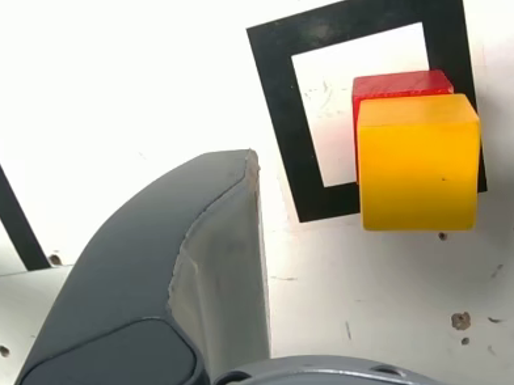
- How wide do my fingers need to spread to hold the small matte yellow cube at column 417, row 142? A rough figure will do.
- 0.04 metres
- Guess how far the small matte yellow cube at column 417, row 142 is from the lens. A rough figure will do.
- 0.17 metres
